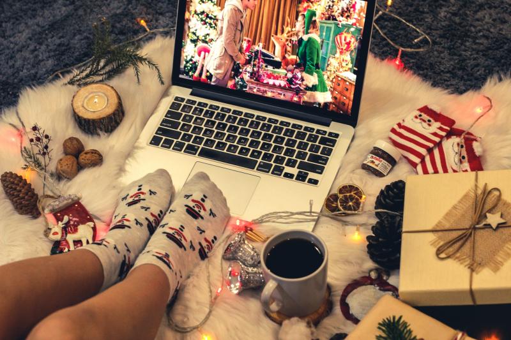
Would you mind estimating how wide the evergreen sprig seen at (112, 59) is?
[A] 0.19 meters
[B] 0.09 meters
B
The kraft paper gift box seen at (409, 316) — depth?
[A] 4.49 meters
[B] 2.85 meters
[C] 1.81 meters
[D] 1.15 meters
D
Identify the one closer to the camera: the evergreen sprig seen at (112, 59) or the twine bow seen at (470, 228).
[A] the evergreen sprig
[B] the twine bow
B
